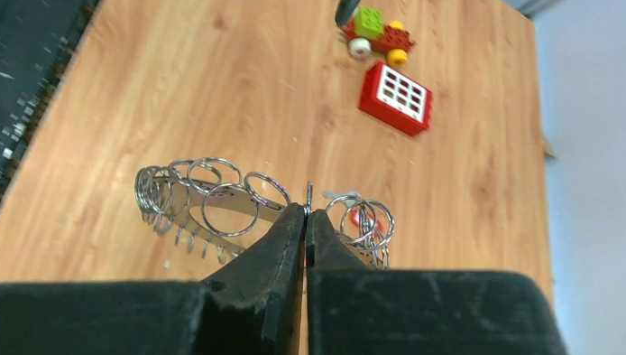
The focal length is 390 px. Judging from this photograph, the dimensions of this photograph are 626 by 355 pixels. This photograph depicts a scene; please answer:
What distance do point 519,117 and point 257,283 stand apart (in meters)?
0.721

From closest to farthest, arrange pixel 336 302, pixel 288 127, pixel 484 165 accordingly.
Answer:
1. pixel 336 302
2. pixel 288 127
3. pixel 484 165

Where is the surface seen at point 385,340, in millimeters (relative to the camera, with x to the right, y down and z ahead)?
(6, 13, 31)

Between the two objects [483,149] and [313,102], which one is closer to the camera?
[313,102]

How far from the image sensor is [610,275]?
0.552 metres

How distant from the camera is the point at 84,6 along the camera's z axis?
386mm

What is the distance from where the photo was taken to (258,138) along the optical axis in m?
0.437

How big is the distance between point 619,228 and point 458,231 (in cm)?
24.9

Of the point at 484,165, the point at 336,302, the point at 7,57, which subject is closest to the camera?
the point at 336,302

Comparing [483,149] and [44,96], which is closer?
[44,96]

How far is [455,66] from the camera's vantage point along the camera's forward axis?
0.633 metres

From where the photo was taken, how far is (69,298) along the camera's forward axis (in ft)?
0.113

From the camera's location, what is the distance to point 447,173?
559mm

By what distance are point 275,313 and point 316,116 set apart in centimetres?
42.8

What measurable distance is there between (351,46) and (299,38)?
0.072 metres

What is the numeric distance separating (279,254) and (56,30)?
393 mm

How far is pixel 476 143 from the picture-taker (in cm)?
60.6

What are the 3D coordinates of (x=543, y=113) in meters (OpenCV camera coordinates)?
(0.440, -0.122, 0.720)

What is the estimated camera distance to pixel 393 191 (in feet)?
1.656

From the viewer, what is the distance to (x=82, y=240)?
0.337 metres

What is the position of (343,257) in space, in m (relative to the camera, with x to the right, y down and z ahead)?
(0.007, 0.020, 0.095)

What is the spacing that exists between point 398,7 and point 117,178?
48.3cm
